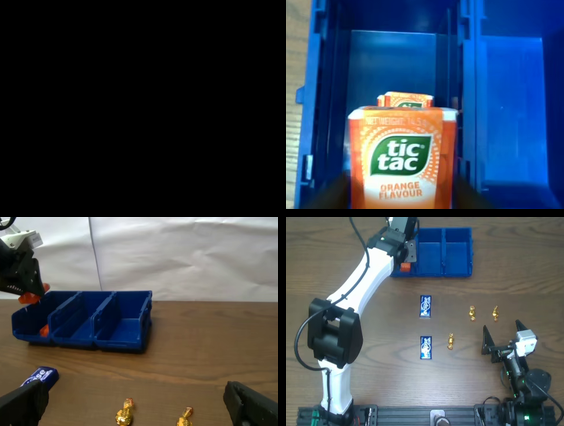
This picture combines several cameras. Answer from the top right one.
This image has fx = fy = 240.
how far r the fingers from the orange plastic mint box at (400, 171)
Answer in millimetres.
9mm.
